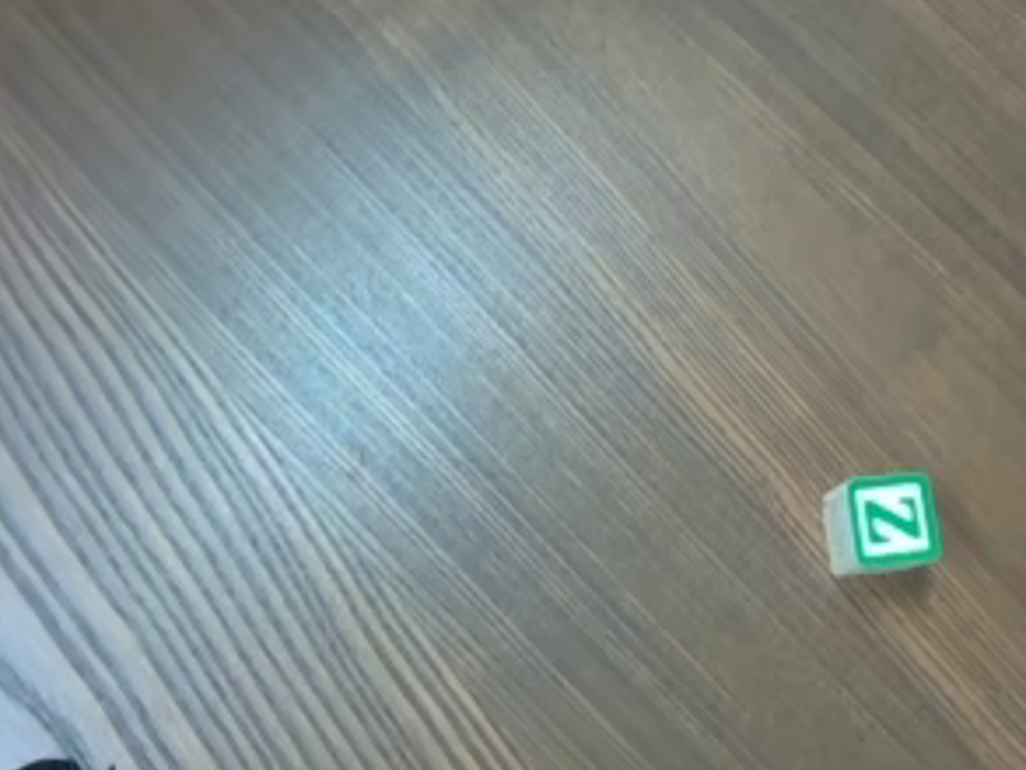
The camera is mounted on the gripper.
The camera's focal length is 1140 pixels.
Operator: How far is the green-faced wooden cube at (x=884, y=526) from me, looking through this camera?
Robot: Approx. 38.2 centimeters.
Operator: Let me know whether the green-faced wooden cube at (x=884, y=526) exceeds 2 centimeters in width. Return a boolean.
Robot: True
